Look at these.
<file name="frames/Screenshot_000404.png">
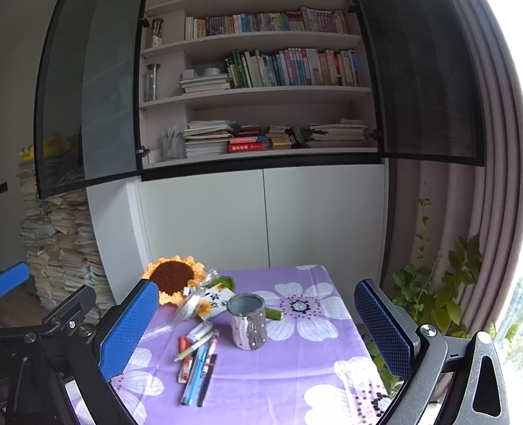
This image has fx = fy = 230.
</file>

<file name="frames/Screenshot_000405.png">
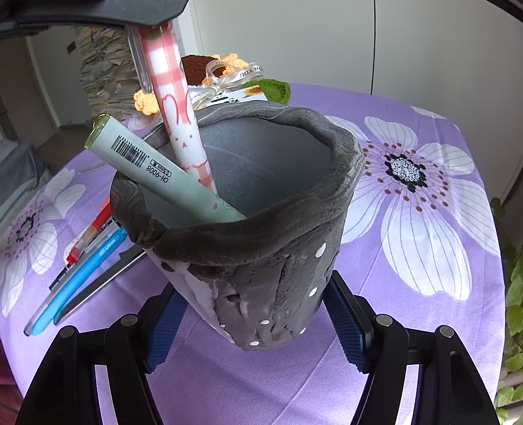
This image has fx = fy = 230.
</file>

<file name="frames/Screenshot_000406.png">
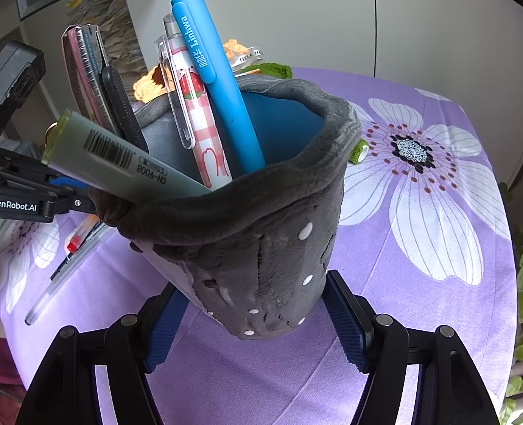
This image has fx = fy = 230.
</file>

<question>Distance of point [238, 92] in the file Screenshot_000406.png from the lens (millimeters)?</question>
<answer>~70 millimetres.</answer>
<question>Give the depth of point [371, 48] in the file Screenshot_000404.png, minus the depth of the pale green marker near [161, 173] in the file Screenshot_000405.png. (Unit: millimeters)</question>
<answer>693 millimetres.</answer>
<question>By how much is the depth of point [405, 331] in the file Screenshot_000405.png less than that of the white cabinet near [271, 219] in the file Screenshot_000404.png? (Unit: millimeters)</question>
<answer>857 millimetres.</answer>
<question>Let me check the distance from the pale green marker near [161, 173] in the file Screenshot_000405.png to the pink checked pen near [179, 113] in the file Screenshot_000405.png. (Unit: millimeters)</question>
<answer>~20 millimetres.</answer>
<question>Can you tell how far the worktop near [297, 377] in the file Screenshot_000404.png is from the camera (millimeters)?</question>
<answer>~327 millimetres.</answer>
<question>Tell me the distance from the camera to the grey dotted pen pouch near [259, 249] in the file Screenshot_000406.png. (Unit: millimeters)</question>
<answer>~46 millimetres.</answer>
